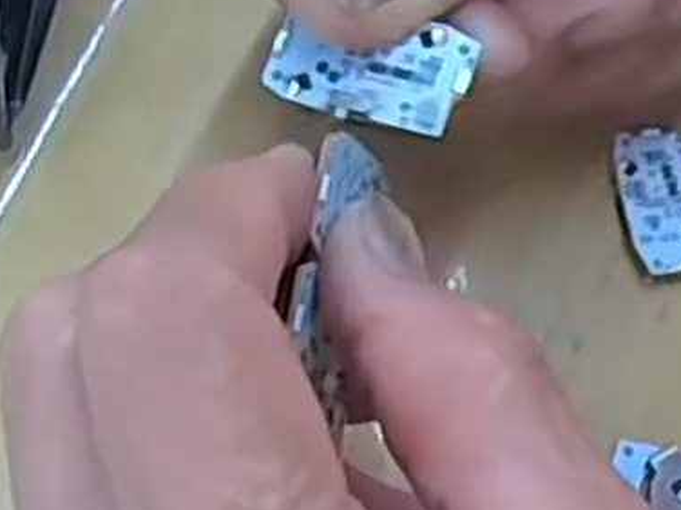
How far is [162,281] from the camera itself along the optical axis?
0.446 ft

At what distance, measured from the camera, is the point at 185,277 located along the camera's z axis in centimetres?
13.6

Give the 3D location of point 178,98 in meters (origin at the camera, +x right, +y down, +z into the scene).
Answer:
(-0.033, -0.032, 0.260)

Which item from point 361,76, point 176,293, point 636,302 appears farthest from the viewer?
point 636,302

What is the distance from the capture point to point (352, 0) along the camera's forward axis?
191 mm

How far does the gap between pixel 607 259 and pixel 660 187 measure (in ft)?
0.057

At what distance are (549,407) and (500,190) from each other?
0.350ft

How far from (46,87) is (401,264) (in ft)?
0.372

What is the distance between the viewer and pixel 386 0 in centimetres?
19.3

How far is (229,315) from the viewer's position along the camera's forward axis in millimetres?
135

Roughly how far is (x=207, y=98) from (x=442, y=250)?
0.185 feet

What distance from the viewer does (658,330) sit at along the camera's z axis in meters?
0.253

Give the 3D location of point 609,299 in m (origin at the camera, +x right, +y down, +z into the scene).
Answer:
(0.052, 0.009, 0.255)

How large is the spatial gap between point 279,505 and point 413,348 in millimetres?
43

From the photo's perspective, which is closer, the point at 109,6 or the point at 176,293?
the point at 176,293

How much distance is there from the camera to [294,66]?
198 mm

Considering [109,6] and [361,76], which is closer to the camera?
[361,76]

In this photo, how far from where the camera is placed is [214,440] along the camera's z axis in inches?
4.97

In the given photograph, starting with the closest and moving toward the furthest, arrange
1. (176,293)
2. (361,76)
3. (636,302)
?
(176,293) < (361,76) < (636,302)

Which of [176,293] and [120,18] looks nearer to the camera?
[176,293]

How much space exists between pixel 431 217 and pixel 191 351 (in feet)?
0.438

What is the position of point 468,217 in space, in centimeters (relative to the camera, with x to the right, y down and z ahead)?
(2.5, -0.7, 26.0)

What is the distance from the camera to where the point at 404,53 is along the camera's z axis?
0.197m
